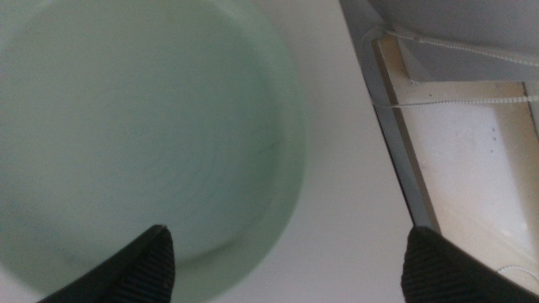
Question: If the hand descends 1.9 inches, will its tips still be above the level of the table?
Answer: Yes.

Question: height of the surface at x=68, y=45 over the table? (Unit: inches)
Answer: It's 0 inches up.

